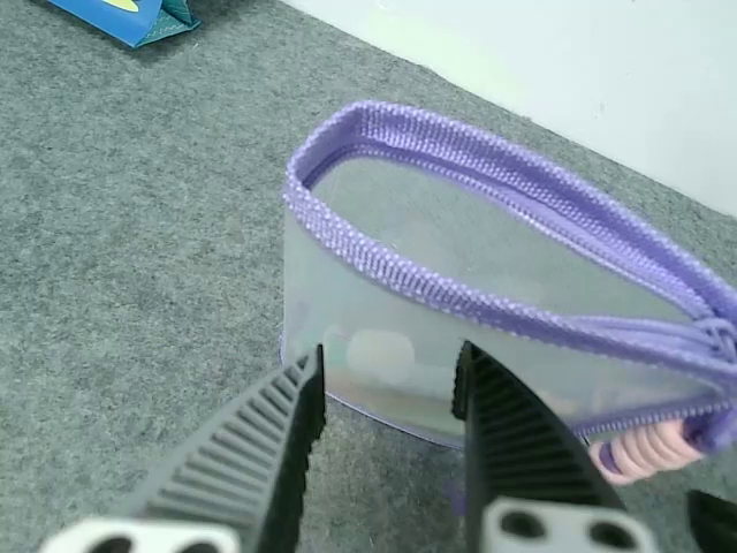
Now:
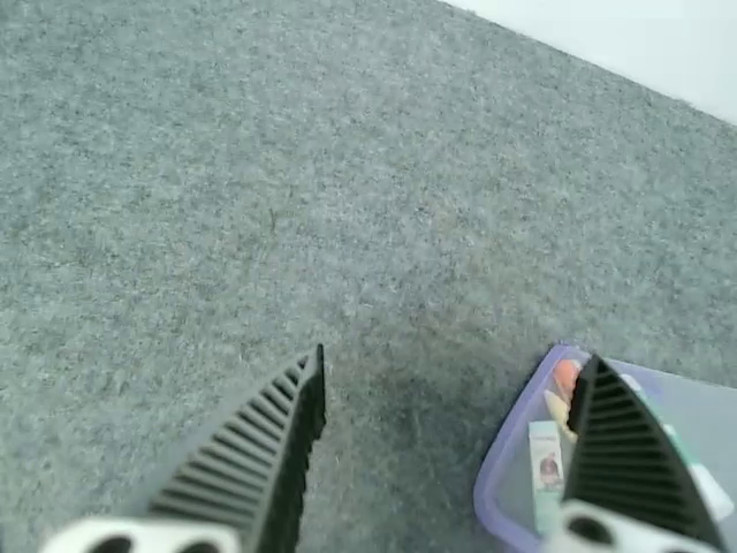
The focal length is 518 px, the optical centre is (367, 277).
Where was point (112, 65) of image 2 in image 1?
[196, 131]
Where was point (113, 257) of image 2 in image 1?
[171, 304]
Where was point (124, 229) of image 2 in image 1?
[186, 279]
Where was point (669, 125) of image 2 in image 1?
[719, 238]
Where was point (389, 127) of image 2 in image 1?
[445, 211]
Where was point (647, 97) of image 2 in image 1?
[697, 210]
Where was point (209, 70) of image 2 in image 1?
[282, 145]
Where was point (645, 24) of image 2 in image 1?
[696, 141]
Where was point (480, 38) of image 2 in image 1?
[535, 141]
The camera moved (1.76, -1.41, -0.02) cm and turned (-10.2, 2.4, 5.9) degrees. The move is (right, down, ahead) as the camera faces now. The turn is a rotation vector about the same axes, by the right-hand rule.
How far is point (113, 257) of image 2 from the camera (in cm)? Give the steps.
In image 1: (171, 304)
Lens distortion: small
Corrected for the turn = (171, 304) rotated by (10.2, -2.4, -5.9) degrees = (144, 233)
Shift in x = 144 - 113 = 31 px
Pixels from centre = 144 - 367 = -223 px
Depth = (focal length × move right - pixels from centre × move ahead) / shift = (518 × 1.76 - (-223) × (-0.02)) / 31 = (911.68 - 4.46) / 31 = 907.22 / 31 = 29.3 cm
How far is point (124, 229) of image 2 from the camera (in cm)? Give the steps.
In image 1: (186, 279)
Lens distortion: small
Corrected for the turn = (186, 279) rotated by (10.2, -2.4, -5.9) degrees = (155, 206)
Shift in x = 155 - 124 = 31 px
Pixels from centre = 155 - 367 = -212 px
Depth = (focal length × move right - pixels from centre × move ahead) / shift = (518 × 1.76 - (-212) × (-0.02)) / 31 = (911.68 - 4.24) / 31 = 907.44 / 31 = 29.3 cm
